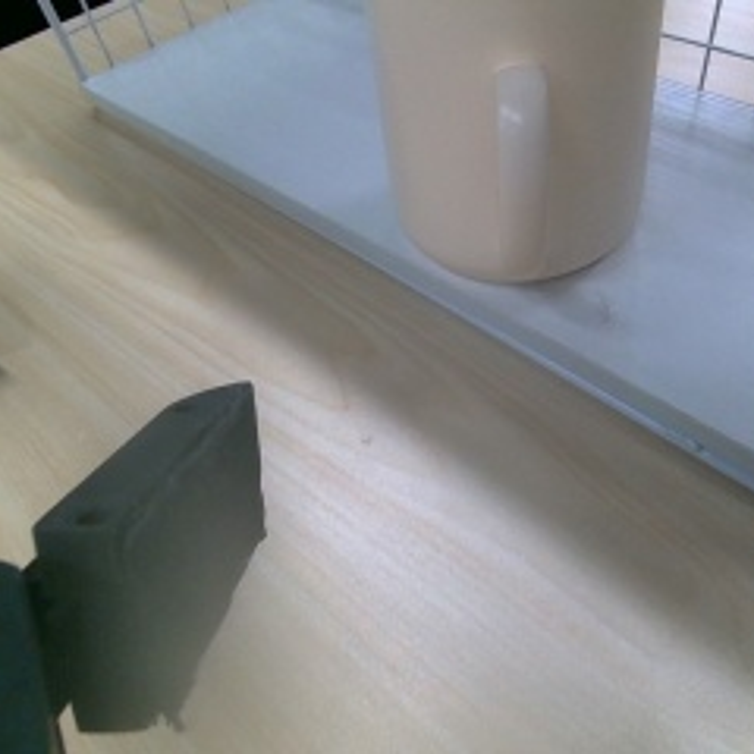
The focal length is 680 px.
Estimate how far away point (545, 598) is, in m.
0.17
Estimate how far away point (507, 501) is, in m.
0.19
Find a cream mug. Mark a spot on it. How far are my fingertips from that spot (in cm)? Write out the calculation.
Where the fingertips would meet: pixel (514, 429), depth ≈ 11.2 cm
Cream mug: pixel (513, 76), depth ≈ 16.2 cm
Ahead = object depth - fingertip depth = 16.2 - 11.2 = 5.0 cm
Right of the fingertips ≈ 0.4 cm
Down from the fingertips ≈ -8.0 cm
Straight-line distance = √(ahead² + right² + down²) = √(5.0² + 0.4² + (-8.0)²) = 9.4 cm
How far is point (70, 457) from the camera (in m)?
0.21
